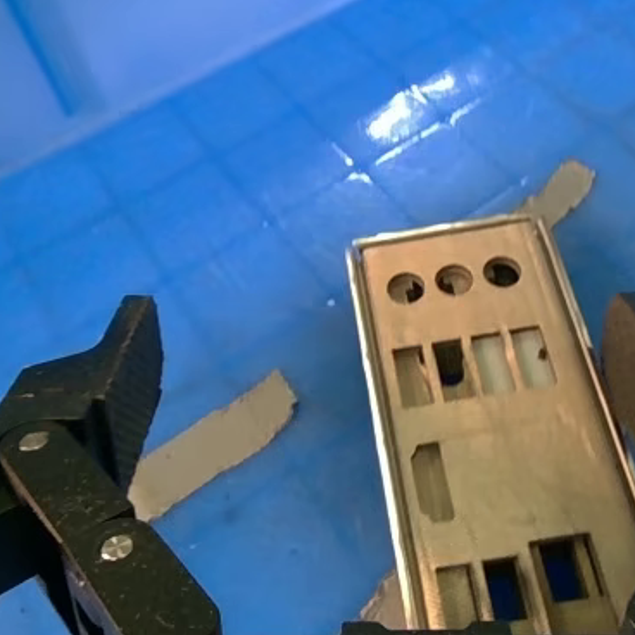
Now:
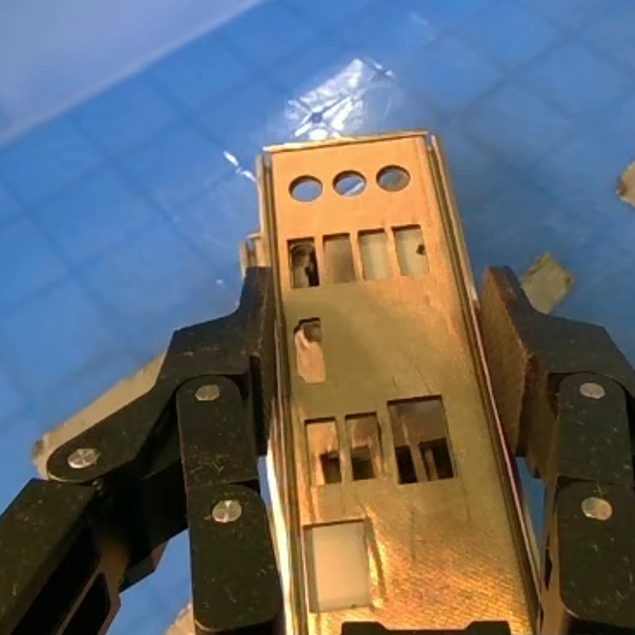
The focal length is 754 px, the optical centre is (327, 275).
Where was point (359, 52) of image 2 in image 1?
[494, 45]
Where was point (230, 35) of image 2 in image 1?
[348, 21]
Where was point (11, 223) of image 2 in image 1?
[100, 219]
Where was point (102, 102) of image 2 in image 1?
[205, 90]
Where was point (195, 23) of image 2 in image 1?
[310, 6]
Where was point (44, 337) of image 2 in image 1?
hidden
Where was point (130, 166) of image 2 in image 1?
[232, 163]
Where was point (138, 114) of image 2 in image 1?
[244, 105]
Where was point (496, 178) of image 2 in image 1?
out of view
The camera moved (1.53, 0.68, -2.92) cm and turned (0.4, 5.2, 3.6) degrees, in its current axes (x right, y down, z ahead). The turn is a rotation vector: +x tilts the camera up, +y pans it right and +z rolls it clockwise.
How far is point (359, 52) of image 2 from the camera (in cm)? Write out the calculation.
Same point in image 1: (494, 45)
Lens distortion: small
With the camera's turn undone = (494, 45) rotated by (-0.4, -5.2, -3.6) degrees = (409, 46)
Parallax in x = 409 - 359 = 50 px
Pixels from centre = 409 - 327 = 82 px
Depth = (focal length · move right - pixels from centre · move ahead) / parallax = (754 · 1.53 - 82 · (-2.92)) / 50 = (1153.62 - (-239.44)) / 50 = 1393.06 / 50 = 27.9 cm
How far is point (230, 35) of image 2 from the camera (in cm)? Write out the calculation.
Same point in image 1: (348, 21)
Lens distortion: small
With the camera's turn undone = (348, 21) rotated by (-0.4, -5.2, -3.6) degrees = (264, 28)
Parallax in x = 264 - 230 = 34 px
Pixels from centre = 264 - 327 = -63 px
Depth = (focal length · move right - pixels from centre · move ahead) / parallax = (754 · 1.53 - (-63) · (-2.92)) / 34 = (1153.62 - 183.96) / 34 = 969.66 / 34 = 28.5 cm
